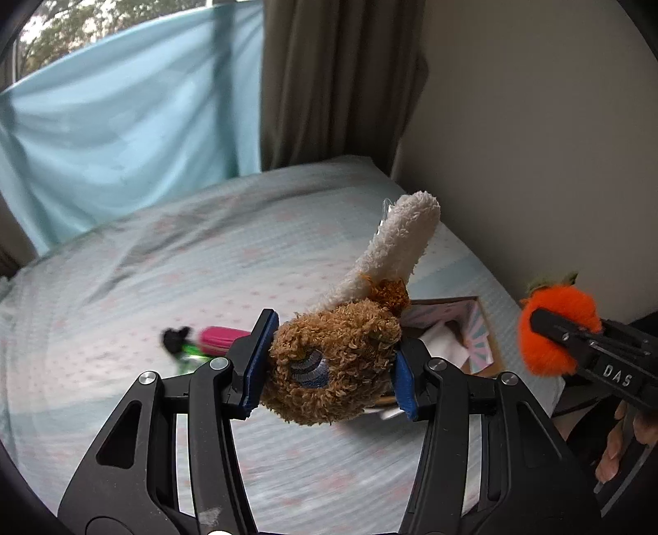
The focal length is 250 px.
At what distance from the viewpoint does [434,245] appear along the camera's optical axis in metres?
0.655

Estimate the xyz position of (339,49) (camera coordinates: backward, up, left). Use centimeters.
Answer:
(-57.9, 63.4, -3.3)

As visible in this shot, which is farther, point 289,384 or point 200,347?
point 200,347

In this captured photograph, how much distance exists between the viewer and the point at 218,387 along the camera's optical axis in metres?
0.067

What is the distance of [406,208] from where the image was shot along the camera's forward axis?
0.098 meters

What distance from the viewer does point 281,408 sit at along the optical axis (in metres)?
0.092

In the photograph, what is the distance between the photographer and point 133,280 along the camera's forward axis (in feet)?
1.541

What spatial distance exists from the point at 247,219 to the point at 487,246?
71.4 cm

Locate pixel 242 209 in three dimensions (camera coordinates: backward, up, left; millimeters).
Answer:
(-635, 127, 226)

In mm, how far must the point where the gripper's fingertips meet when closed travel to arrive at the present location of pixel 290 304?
371

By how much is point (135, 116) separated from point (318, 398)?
2.900ft

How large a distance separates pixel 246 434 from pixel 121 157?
856 millimetres

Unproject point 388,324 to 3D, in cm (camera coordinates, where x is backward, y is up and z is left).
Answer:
(-9.2, -2.5, -2.3)

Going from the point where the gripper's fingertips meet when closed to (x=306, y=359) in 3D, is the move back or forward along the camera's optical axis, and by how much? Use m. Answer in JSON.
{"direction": "back", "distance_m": 0.039}

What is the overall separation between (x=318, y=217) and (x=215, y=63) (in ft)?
1.967

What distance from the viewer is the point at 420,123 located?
2.510ft

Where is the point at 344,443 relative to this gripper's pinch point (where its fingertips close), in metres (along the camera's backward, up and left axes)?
(-0.193, -0.259, -0.027)

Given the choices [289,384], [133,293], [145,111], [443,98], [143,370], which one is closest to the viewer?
[289,384]

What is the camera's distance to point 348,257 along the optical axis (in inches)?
23.09

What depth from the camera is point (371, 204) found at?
0.730m

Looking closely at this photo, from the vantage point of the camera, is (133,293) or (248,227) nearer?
(133,293)

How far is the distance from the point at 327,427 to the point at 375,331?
1.154ft

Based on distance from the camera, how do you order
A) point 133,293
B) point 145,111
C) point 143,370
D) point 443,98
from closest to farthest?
point 143,370 < point 133,293 < point 145,111 < point 443,98

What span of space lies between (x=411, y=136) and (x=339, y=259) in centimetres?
58.2

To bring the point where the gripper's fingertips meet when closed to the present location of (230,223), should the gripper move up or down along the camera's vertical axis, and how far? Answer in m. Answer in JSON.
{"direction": "up", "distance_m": 0.121}

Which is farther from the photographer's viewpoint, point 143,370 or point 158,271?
point 158,271

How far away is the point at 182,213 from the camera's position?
0.590 metres
